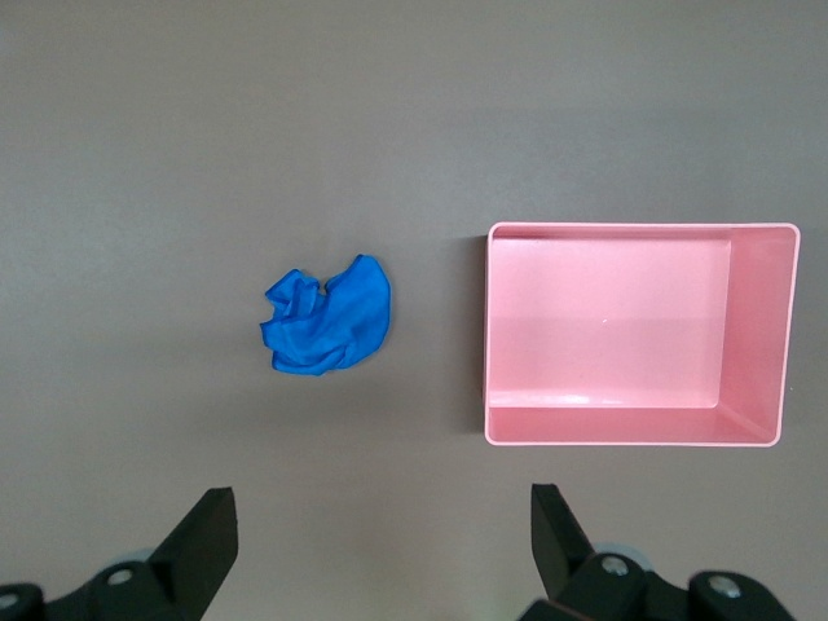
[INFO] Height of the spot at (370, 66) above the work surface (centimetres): 0.0
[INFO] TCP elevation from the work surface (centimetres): 47.1
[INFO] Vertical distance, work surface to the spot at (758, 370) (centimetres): 6.4
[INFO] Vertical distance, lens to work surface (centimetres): 62.5
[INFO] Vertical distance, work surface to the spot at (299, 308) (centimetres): 2.2
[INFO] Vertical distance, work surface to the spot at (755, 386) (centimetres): 6.2
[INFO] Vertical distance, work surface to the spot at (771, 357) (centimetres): 8.1
